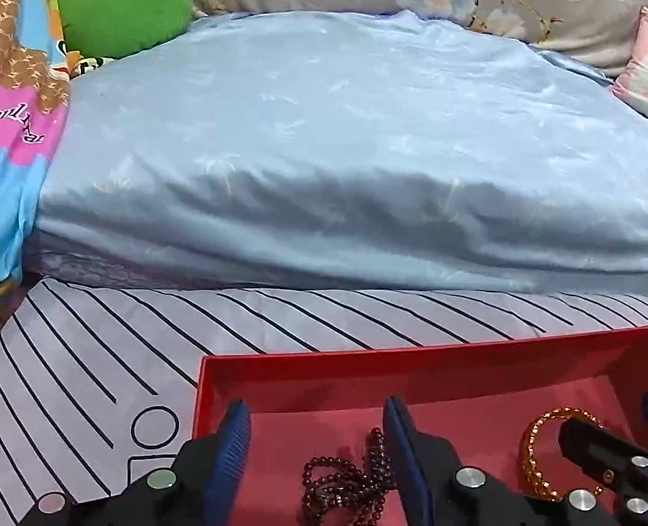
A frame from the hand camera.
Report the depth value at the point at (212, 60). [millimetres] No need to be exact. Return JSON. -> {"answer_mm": 521}
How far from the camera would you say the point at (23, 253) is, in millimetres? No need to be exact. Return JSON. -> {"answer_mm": 271}
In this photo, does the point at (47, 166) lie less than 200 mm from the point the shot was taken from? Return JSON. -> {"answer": false}
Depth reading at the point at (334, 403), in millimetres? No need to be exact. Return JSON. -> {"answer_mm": 167}
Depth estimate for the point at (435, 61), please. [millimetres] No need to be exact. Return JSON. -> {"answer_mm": 571}
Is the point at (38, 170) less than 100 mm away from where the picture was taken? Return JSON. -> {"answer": false}
